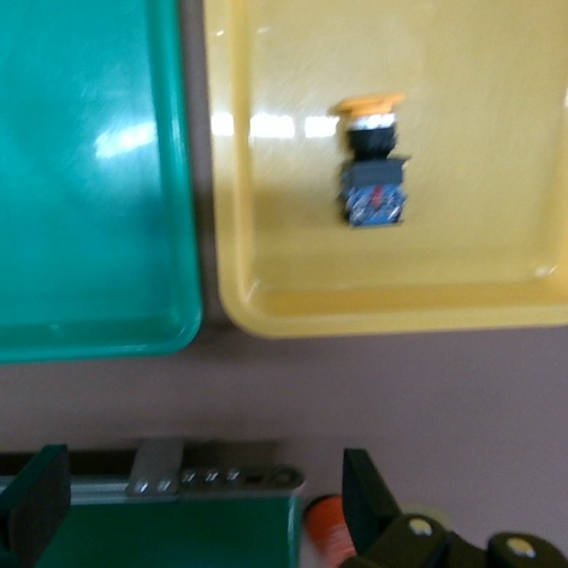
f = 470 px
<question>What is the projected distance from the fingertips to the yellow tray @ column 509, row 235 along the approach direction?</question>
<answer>Approx. 16.8 centimetres</answer>
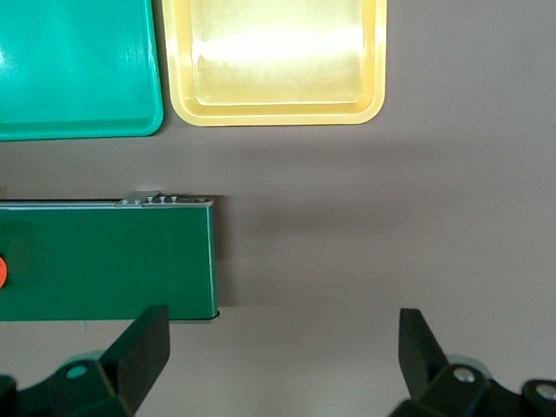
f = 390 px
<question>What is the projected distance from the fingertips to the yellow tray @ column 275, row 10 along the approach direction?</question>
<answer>Approx. 35.1 centimetres</answer>
